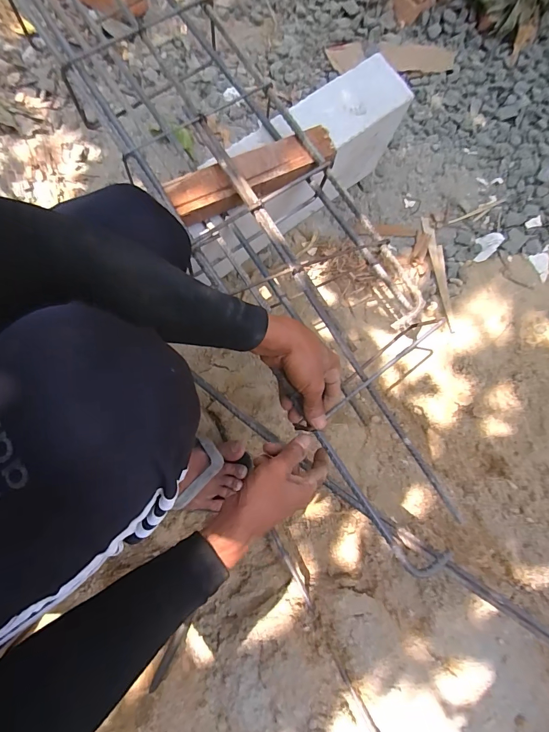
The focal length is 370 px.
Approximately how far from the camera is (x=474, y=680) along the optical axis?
0.462 m

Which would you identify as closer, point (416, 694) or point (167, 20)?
point (416, 694)

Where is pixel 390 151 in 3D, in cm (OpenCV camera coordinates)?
(24.7, -45.8, 79.2)

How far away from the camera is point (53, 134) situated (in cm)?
76.9

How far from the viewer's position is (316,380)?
41.5 centimetres

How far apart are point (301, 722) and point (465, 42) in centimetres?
129.2

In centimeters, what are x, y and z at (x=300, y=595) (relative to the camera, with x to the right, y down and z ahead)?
(3.8, 33.2, 53.7)

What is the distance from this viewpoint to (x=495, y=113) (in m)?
0.792

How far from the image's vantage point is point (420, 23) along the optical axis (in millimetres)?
831

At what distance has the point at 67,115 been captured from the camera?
2.539 ft

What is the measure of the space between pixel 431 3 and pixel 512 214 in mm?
517

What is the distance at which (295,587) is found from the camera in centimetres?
55.0

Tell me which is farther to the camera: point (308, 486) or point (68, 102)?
point (68, 102)

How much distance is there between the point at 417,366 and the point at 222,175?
0.475 meters

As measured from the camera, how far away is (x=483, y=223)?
751 millimetres

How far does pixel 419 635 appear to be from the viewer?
1.582ft

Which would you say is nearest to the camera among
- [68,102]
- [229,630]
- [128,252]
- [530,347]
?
[128,252]

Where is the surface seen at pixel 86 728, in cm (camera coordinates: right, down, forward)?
(-14.6, 28.2, 28.8)

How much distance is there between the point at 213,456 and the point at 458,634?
16.27 inches

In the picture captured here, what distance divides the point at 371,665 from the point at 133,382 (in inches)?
19.19

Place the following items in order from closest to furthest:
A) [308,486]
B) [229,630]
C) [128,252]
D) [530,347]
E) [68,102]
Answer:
[128,252]
[308,486]
[229,630]
[530,347]
[68,102]

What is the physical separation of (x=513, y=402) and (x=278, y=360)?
50.4 cm

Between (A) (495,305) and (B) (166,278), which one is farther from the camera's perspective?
(A) (495,305)
